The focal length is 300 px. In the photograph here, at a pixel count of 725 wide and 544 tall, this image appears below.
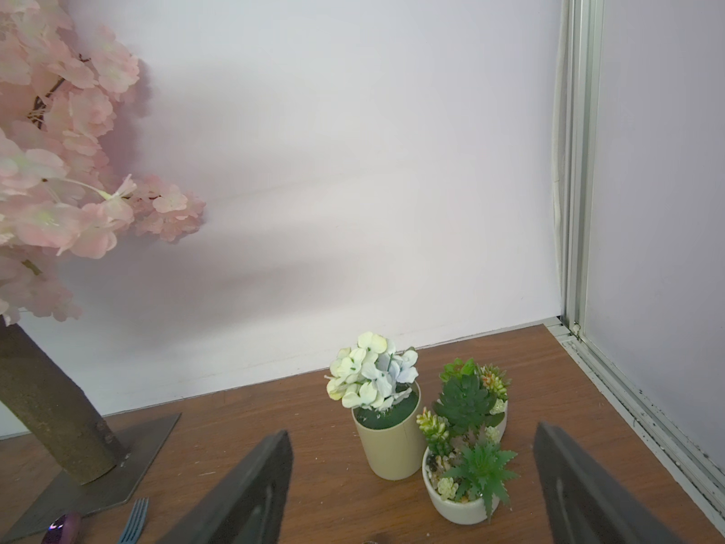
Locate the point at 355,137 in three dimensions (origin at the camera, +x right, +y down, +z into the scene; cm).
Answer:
(-0.7, -19.5, 47.9)

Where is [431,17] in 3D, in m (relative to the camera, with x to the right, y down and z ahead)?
(0.097, -0.330, 0.416)

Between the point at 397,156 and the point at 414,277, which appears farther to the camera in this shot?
the point at 414,277

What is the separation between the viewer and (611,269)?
1.375 ft

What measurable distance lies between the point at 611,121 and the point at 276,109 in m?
0.470

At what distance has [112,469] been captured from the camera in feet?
1.580

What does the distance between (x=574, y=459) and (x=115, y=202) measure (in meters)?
0.329

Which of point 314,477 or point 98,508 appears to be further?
point 98,508

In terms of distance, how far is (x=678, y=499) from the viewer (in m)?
0.236

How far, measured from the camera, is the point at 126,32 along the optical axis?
17.46 inches

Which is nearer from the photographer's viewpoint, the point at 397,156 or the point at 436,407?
the point at 436,407

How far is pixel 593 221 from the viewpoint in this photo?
442mm

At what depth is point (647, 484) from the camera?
0.833ft

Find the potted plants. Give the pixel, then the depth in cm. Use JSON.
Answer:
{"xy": [467, 452], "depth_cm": 27.7}

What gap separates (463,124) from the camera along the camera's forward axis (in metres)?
0.465

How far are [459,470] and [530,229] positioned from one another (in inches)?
15.86

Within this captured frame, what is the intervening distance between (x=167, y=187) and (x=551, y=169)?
0.608 meters

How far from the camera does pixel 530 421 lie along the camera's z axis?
0.354 meters
